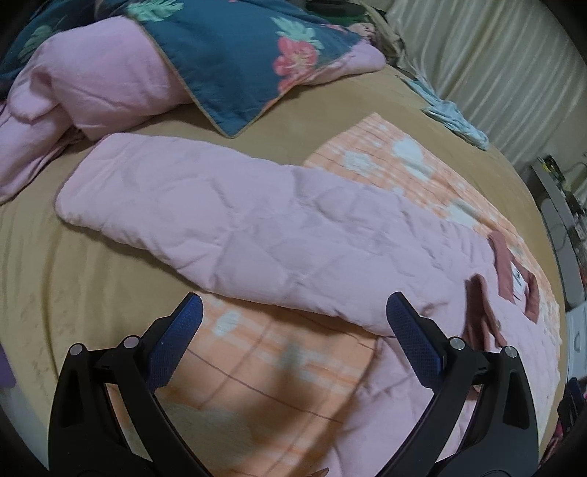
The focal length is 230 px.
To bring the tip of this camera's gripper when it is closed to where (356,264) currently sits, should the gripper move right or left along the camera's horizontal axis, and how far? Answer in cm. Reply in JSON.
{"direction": "right", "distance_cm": 5.2}

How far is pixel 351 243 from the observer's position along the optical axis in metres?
0.197

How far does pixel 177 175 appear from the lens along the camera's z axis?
19.9 cm

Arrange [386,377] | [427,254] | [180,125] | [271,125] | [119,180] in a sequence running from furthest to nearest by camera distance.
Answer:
[271,125] → [180,125] → [427,254] → [119,180] → [386,377]

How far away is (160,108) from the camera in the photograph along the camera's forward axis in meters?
0.271

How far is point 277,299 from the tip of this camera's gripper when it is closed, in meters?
0.037

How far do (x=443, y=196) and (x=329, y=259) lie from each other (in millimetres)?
329

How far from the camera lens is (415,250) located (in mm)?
216

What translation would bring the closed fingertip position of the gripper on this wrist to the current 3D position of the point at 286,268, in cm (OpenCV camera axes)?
(-0.5, -0.8, 4.0)

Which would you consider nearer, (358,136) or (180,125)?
(180,125)

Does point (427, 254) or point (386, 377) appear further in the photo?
point (427, 254)

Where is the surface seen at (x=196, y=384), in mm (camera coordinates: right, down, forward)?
(-75, 117, 134)

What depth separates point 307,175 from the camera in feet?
0.863

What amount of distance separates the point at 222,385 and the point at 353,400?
109mm

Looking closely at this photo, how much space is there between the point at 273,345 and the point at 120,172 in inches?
8.95

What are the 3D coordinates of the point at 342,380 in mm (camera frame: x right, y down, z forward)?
(43, 128, 163)

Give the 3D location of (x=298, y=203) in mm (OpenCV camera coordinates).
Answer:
(6, -32, 237)

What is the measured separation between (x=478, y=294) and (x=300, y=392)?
0.234 m

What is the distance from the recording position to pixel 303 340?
0.177 meters

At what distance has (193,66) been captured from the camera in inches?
9.09

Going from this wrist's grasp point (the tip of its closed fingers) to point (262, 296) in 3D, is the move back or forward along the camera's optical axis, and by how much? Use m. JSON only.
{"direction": "forward", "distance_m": 0.035}

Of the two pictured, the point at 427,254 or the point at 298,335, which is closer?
the point at 298,335

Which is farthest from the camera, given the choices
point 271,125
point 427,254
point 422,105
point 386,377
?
point 422,105

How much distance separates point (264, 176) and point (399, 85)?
1019 mm

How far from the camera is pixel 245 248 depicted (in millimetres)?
182

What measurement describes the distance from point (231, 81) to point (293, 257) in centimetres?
27.8

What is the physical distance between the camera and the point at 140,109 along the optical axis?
0.795 ft
